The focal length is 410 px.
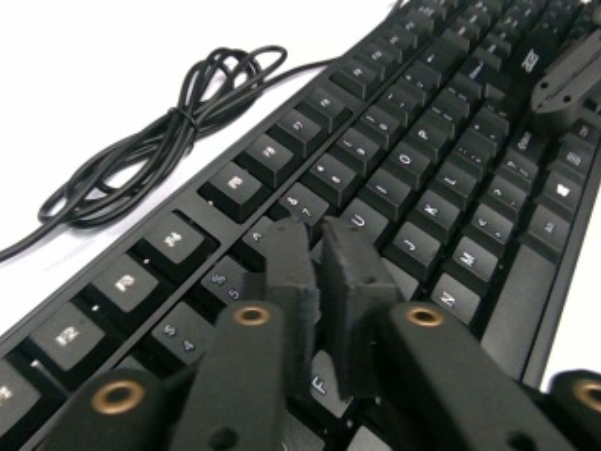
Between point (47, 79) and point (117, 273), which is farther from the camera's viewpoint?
point (47, 79)

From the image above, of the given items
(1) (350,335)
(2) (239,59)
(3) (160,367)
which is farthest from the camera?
(2) (239,59)

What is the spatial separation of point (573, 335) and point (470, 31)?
162 mm

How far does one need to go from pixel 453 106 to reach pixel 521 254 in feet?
0.246

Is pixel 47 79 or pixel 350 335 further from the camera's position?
pixel 47 79

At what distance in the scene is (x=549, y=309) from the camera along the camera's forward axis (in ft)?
0.479

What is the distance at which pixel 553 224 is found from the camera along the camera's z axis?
6.39 inches

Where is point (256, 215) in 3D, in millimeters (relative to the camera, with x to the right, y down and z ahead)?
(-15, -3, 136)

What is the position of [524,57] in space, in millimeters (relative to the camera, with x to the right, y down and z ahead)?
(124, -94, 233)

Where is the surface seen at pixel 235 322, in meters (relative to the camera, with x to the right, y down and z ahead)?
(-0.011, 0.016, 0.068)

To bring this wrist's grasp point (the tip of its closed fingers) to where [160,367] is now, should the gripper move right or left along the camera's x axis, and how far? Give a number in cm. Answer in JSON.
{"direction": "left", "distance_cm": 3.9}

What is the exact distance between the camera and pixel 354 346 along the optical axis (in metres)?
0.079

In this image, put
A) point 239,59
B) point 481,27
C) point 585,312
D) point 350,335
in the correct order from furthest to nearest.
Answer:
point 481,27 → point 239,59 → point 585,312 → point 350,335

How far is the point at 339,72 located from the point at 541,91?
0.088 meters

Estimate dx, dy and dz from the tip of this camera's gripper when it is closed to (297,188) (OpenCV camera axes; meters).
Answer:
(-0.004, -0.020, 0.027)

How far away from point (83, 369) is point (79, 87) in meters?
0.133

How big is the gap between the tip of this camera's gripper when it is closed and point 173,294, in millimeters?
41

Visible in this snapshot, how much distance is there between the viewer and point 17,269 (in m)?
0.127

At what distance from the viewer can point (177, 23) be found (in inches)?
8.48

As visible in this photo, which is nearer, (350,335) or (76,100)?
(350,335)

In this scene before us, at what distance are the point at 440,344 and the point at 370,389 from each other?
22mm

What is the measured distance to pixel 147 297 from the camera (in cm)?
11.0

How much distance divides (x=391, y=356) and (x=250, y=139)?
10.5 centimetres

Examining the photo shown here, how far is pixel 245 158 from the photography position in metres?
0.145

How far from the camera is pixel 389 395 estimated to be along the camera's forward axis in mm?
72

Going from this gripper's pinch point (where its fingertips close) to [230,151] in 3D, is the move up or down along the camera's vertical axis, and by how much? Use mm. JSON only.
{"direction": "up", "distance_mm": 35}

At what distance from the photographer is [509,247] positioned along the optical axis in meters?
0.157
